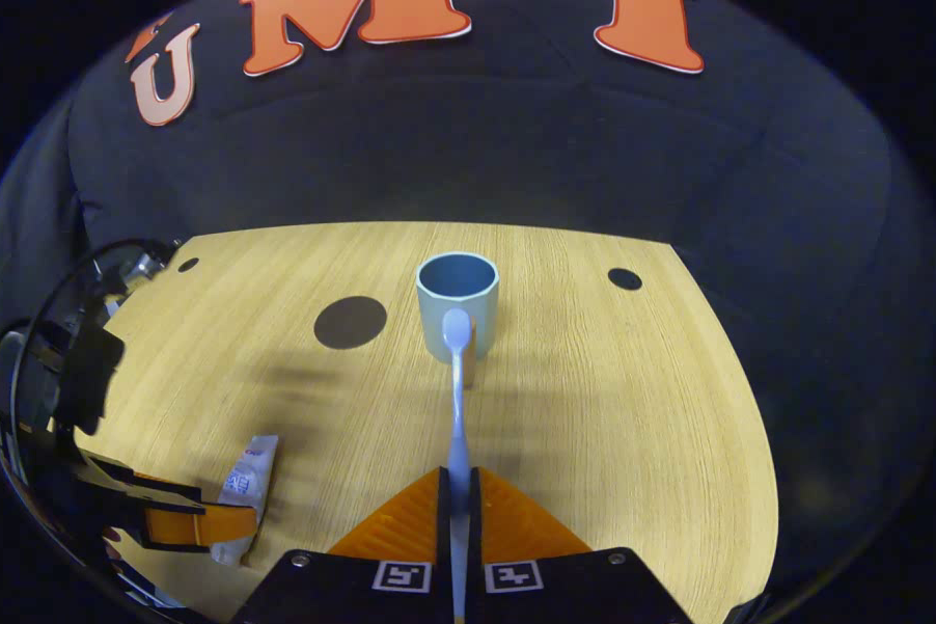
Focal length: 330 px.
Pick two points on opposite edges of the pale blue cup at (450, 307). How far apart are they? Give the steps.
Actual size ≈ 6.8 cm
Edges: (420, 310), (496, 303)
Size in pixels = √((496 − 420)² + (310 − 303)²) = 76 px
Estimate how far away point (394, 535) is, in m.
0.083
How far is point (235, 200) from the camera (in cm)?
50.9
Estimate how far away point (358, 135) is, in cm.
39.6
